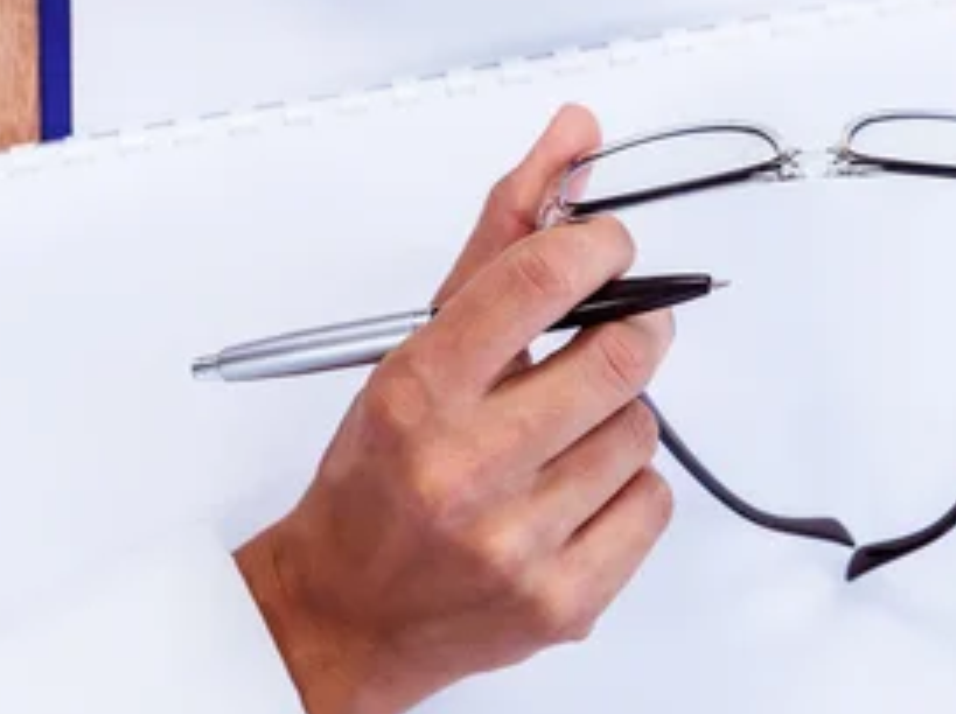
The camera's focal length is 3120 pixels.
How far does the camera sit from the silver pen at <407, 323>? [inches] Round it. Spell it out. Answer: Thirty-one inches
Estimate how far from the lens the eyeglasses at <859, 155> is. [inches] Round it. Spell it out. Answer: Thirty-two inches
Find the distance between the silver pen at <407, 323> and the eyeglasses at <859, 155>. [inches] Round it. Spell it out. Answer: Five inches
What's the depth to the spot at pixel <162, 120>? [inches] Round it. Spell it out. Answer: Thirty-four inches
is the spot at pixel <26, 365> closer than 10 inches to the camera
(Y/N) Answer: N
Depth estimate for the spot at pixel <264, 236>, please. [inches] Round it. Spell it out. Answer: Thirty-four inches
how far between the spot at pixel <162, 120> and the spot at pixel <26, 365>
[inches] Round it. Spell it out. Answer: Three inches
